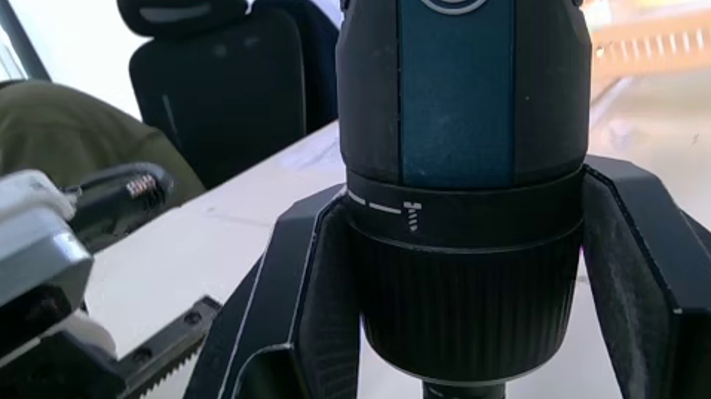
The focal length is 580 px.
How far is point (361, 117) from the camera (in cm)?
8.1
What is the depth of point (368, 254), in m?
0.087
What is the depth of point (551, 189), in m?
0.081
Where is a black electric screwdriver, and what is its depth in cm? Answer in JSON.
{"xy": [463, 52], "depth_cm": 7.5}
